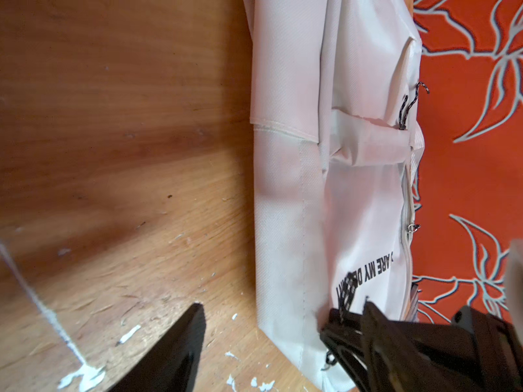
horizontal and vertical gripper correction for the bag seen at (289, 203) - right by 7 millimeters / up by 16 millimeters
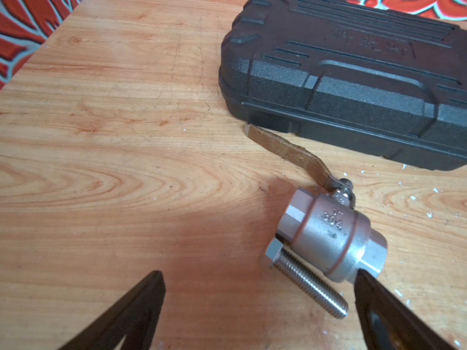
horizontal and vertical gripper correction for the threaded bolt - right by 34 millimeters / down by 35 millimeters
